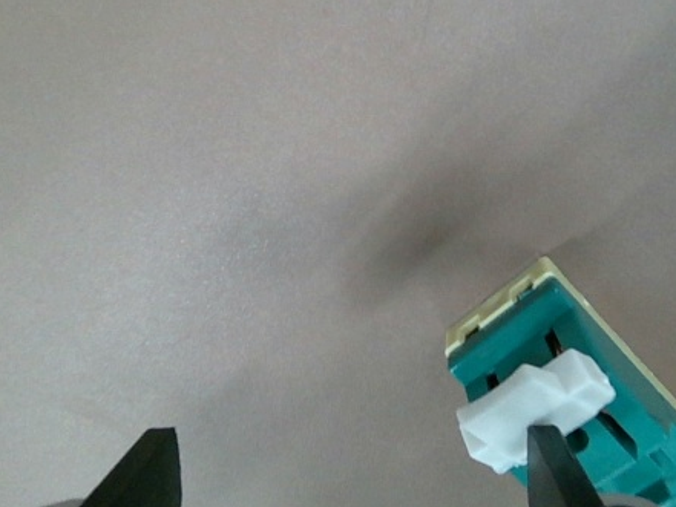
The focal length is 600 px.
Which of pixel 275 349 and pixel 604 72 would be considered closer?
pixel 604 72

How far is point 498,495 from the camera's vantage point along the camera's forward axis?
22.2 centimetres

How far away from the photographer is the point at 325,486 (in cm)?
23.7

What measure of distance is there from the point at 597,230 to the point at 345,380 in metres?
0.10

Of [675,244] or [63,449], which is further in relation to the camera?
[63,449]

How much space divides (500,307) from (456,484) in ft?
0.26

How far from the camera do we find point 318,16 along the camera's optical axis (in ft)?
0.60

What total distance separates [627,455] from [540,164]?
0.09 metres

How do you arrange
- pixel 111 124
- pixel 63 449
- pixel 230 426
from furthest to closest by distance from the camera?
pixel 63 449, pixel 230 426, pixel 111 124

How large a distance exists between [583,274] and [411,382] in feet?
0.23

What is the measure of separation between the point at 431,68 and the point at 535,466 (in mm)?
116

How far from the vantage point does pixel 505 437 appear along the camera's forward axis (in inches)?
6.09

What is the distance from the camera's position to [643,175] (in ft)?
0.57

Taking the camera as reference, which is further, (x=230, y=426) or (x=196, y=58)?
(x=230, y=426)

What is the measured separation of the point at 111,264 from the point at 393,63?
126 millimetres

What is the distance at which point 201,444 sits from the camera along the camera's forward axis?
24.3 cm

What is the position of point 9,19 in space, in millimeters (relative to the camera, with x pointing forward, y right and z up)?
(203, -109, 78)

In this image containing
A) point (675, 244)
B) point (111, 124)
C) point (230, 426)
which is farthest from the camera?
point (230, 426)

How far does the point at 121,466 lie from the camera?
0.443 ft

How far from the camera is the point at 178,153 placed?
0.675 ft

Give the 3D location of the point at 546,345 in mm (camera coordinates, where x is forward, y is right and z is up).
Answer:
(168, 60, -27)

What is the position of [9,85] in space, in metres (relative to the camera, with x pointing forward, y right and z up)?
(0.210, -0.112, 0.058)

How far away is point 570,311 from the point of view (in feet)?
0.55
